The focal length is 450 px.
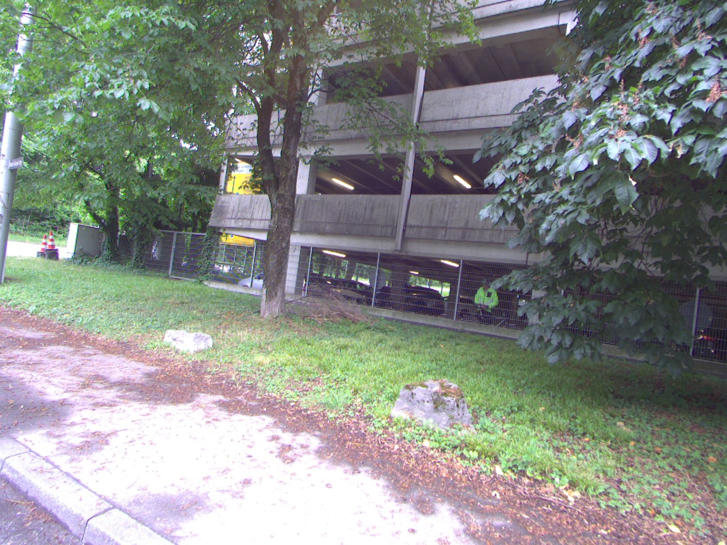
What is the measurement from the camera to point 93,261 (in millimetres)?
19331

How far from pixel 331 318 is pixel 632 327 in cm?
597

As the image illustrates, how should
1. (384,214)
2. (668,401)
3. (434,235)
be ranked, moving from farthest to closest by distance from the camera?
(384,214) > (434,235) > (668,401)

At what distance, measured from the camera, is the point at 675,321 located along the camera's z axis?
14.2ft

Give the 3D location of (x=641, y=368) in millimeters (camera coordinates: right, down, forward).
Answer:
(5329, 1768, 8491)

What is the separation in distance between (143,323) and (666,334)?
25.0 ft

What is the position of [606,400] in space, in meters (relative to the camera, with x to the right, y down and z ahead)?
(2.90, 1.47, 5.29)

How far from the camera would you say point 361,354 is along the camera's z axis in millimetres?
6739

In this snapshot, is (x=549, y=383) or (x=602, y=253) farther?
(x=549, y=383)

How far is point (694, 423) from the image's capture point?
4856 millimetres

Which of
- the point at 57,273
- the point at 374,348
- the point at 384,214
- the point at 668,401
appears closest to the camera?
the point at 668,401

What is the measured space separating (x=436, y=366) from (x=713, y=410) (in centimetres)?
339

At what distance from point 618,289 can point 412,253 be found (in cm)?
819

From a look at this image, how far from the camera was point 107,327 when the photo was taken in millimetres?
7214

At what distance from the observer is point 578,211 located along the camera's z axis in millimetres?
3395

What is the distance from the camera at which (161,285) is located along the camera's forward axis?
45.8 ft

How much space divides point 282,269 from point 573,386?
555 cm

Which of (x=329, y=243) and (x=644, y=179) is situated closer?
(x=644, y=179)

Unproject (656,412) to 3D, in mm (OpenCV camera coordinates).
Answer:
(3374, 1555, 5090)

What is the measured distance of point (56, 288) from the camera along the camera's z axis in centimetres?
1090

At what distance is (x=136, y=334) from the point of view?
7.01 meters

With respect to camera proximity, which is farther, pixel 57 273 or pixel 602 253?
pixel 57 273

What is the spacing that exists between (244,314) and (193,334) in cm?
275
